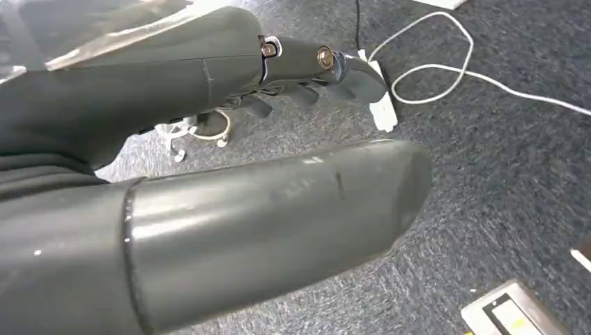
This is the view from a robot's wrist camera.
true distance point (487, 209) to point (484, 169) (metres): 0.091
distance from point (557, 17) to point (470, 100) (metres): 0.299
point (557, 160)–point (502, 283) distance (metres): 0.272
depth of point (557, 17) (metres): 0.728
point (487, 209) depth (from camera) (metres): 0.595
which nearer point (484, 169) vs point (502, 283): point (502, 283)
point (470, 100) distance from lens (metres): 0.721
